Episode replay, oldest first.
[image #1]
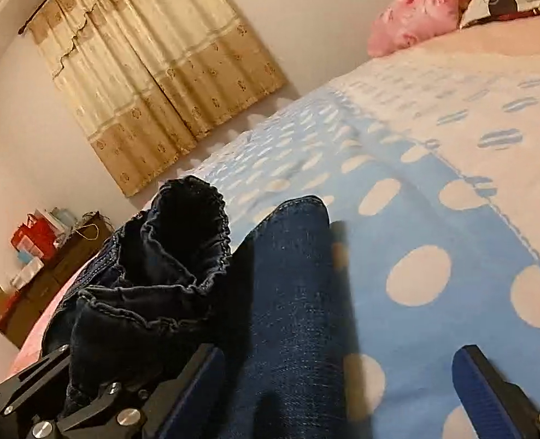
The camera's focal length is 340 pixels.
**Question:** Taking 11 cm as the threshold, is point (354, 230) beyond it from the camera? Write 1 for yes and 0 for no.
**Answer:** 1

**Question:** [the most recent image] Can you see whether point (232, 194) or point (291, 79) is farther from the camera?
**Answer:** point (291, 79)

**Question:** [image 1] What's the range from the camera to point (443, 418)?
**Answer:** roughly 7.9 cm

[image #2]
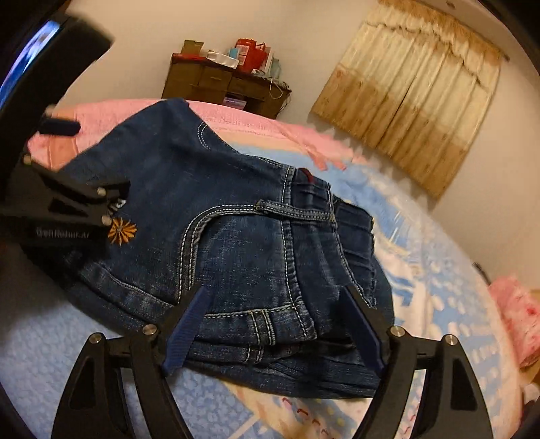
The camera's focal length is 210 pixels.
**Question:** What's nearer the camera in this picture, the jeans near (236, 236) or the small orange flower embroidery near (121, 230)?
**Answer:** the small orange flower embroidery

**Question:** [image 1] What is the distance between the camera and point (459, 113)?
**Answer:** roughly 24.9 cm

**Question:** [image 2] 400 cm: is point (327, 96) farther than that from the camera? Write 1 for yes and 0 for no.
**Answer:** 0

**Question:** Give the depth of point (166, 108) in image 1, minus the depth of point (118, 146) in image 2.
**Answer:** 217.8 cm

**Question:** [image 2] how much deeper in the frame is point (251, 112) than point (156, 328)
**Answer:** roughly 177.6 cm

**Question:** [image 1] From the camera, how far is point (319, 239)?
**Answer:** roughly 18.4 cm

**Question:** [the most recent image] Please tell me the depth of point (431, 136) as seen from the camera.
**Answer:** roughly 125.9 cm

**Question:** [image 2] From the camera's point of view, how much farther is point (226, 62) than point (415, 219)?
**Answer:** roughly 60.3 cm

